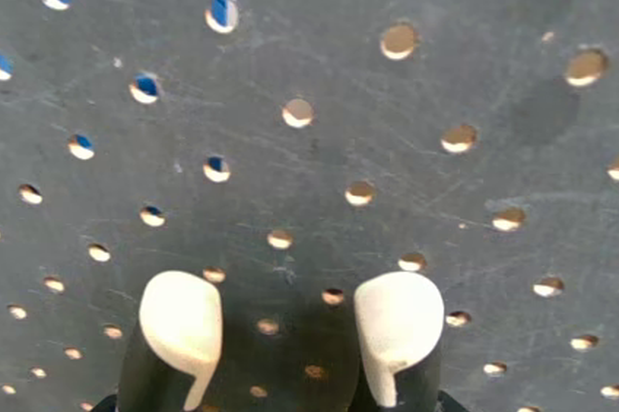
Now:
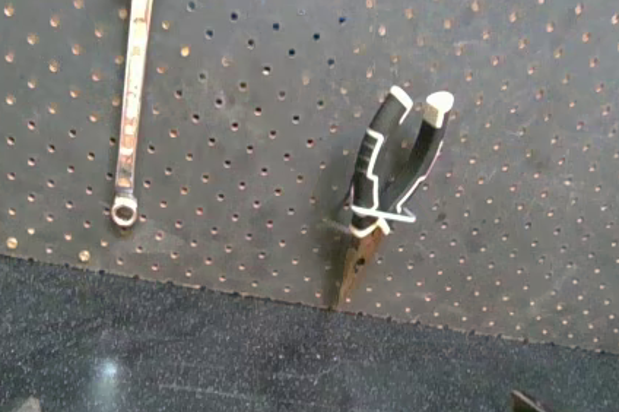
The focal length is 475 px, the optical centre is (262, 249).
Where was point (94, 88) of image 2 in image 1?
out of view
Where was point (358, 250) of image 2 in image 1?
out of view
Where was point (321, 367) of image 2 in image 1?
out of view
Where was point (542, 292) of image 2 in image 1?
out of view
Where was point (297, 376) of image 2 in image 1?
out of view
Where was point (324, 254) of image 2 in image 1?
out of view
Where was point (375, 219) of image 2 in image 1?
out of view
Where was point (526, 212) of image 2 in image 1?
out of view
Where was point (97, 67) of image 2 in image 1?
out of view
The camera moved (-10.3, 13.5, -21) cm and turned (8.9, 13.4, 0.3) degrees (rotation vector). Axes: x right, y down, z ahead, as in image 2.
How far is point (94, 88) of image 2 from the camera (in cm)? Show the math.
Match in image 1: out of view, so can't triangulate
Estimated depth: about 30.3 cm
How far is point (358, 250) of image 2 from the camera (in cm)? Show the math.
Match in image 1: out of view, so can't triangulate
Estimated depth: about 33.3 cm
